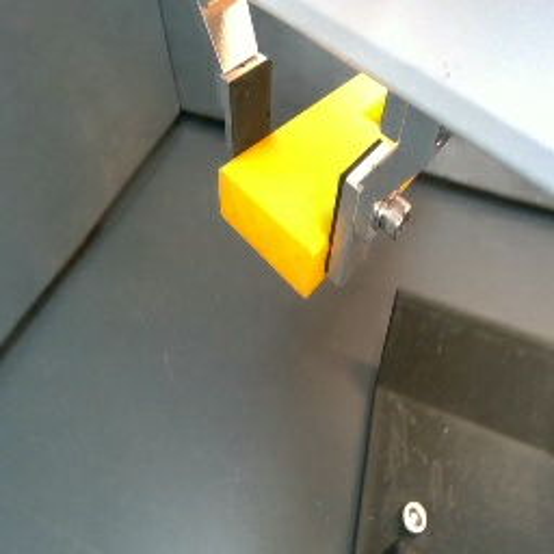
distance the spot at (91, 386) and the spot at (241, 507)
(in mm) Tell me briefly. The real-world distance between the spot at (91, 386) and the spot at (241, 507) is approximately 98 millimeters.
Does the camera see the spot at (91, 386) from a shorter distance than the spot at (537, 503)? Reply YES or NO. NO
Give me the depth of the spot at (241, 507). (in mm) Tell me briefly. The spot at (241, 507) sits 159 millimeters from the camera.
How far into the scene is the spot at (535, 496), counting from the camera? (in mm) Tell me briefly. The spot at (535, 496) lies at roughly 155 millimeters from the camera.
